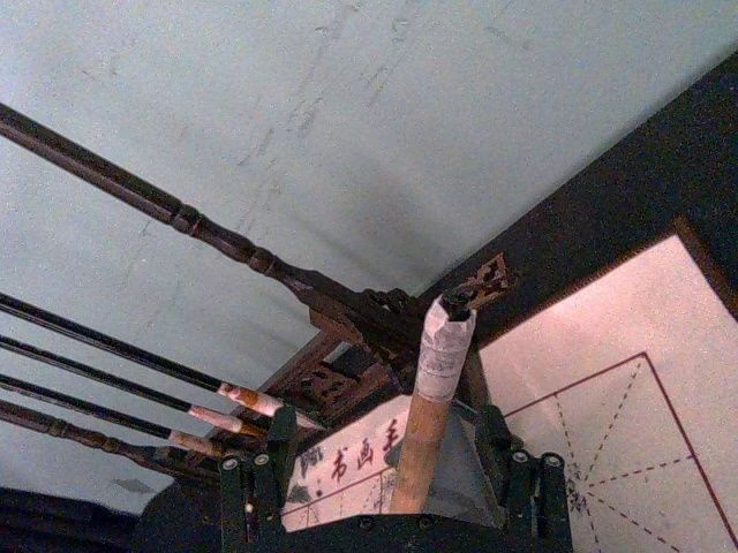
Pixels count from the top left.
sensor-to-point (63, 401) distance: 0.300 m
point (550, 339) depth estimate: 0.264 m
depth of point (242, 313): 0.444 m
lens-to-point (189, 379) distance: 0.278 m
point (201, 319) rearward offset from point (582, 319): 0.201 m
